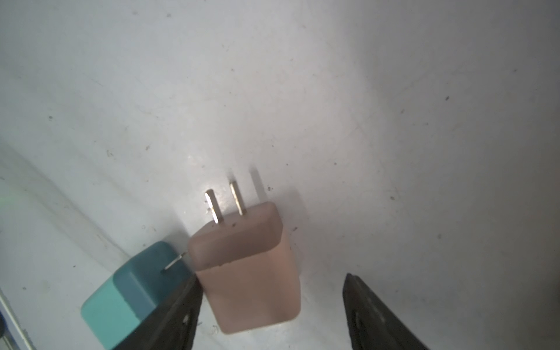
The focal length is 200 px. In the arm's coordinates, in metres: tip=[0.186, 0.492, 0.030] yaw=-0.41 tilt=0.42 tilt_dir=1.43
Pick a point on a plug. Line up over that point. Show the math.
Plug: at (243, 263)
Going straight down, the gripper lands at: (274, 286)
Error right in the image ≈ -0.012 m
Error up in the image ≈ 0.017 m
Image right, in the arm's axes = (cos(yaw), sin(yaw)) = (cos(-0.41), sin(-0.41)) = (0.917, -0.399)
Image up, in the arm's axes = (-sin(yaw), cos(yaw)) = (0.399, 0.917)
Move = error right × image right + error up × image up = -0.012 × (0.917, -0.399) + 0.017 × (0.399, 0.917) = (-0.004, 0.020) m
New position = tip + move = (0.186, 0.492) + (-0.004, 0.020) = (0.182, 0.512) m
Distance to move = √((-0.004)² + 0.020²) = 0.02040 m
Already lined up (within 0.02 m)? 0.02040 ≥ 0.02, so no
